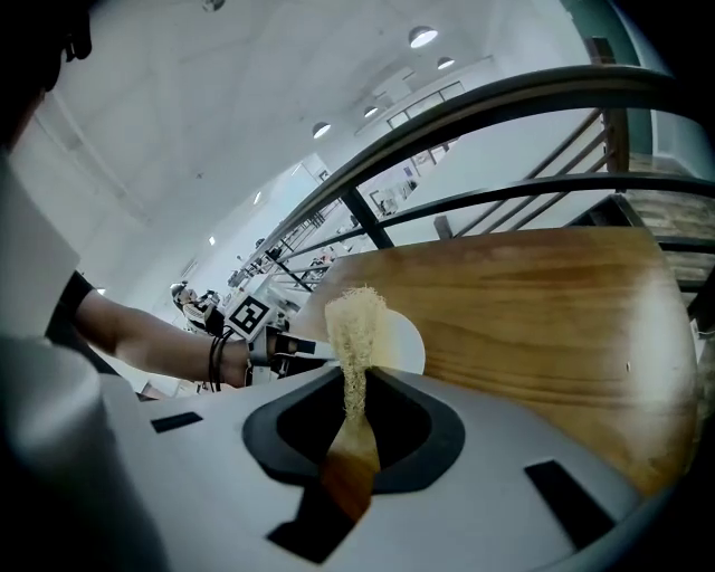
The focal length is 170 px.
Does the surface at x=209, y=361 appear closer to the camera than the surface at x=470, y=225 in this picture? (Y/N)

Y

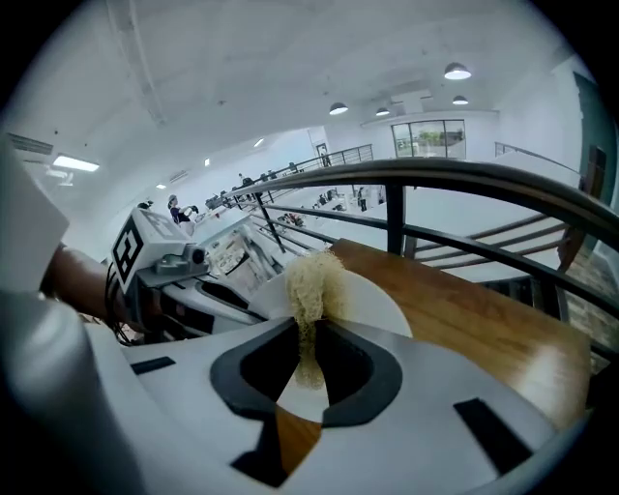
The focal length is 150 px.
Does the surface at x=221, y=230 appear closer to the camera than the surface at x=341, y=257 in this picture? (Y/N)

N

